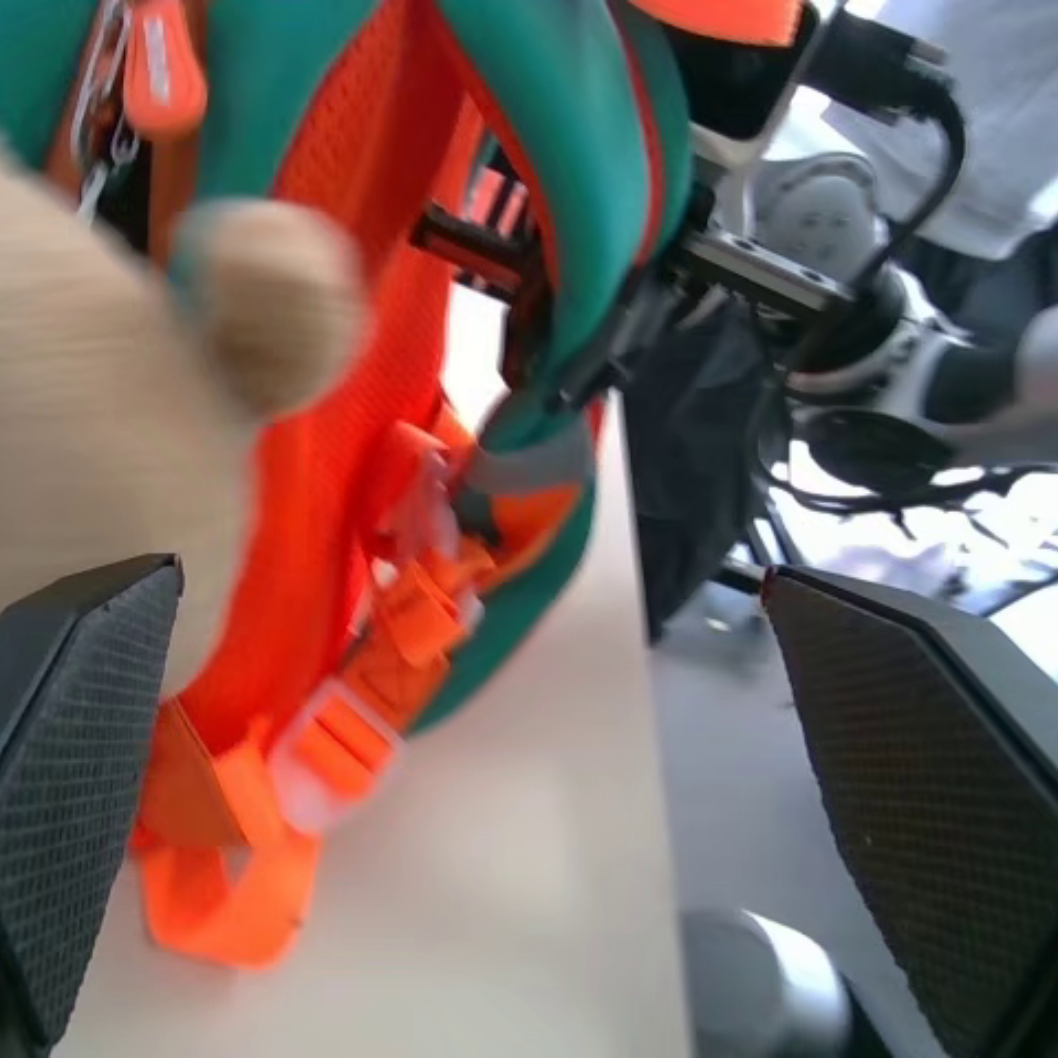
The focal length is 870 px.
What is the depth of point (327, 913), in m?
0.261
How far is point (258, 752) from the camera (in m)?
0.236
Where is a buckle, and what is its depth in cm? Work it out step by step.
Location: (338, 750)
Edge pixels: (288, 728), (366, 796)
Span in pixels = √((366 - 288)² + (796 - 728)²) = 103 px
True span ≈ 3.1 cm
Depth = focal length × true span / span in pixels = 870 × 3.1 / 103 = 26.2 cm
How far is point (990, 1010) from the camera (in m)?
0.064
